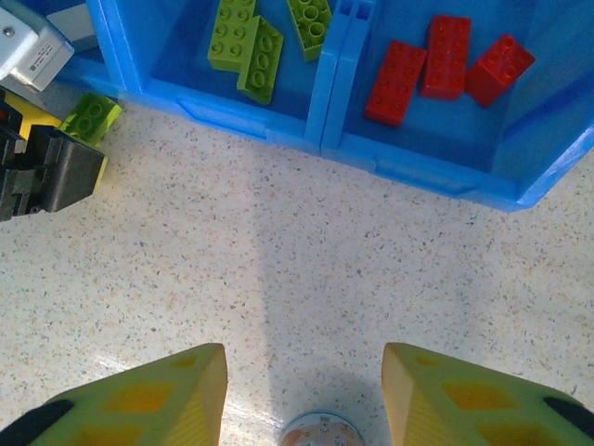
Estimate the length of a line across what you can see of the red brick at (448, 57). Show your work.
True span ≈ 3.2 cm
Opposite edges: (426, 54), (467, 60)
Span in pixels = √((467 − 426)² + (60 − 54)²) = 41 px
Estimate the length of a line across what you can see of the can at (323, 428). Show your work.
True span ≈ 5.5 cm
Opposite edges: (285, 428), (355, 428)
Span in pixels = 355 − 285 = 70 px
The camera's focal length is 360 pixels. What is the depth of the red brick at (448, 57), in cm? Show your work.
Depth = focal length × true span ÷ span in pixels = 360 × 3.2 ÷ 41 = 28.1 cm
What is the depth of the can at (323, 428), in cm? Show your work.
Depth = focal length × true span ÷ span in pixels = 360 × 5.5 ÷ 70 = 28.3 cm
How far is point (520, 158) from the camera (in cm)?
25.9
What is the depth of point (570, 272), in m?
0.293
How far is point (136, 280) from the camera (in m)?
0.315
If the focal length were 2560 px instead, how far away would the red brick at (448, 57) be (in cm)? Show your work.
Depth = focal length × true span ÷ span in pixels = 2560 × 3.2 ÷ 41 = 199.8 cm
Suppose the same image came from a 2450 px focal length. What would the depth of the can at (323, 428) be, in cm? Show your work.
Depth = focal length × true span ÷ span in pixels = 2450 × 5.5 ÷ 70 = 192.5 cm
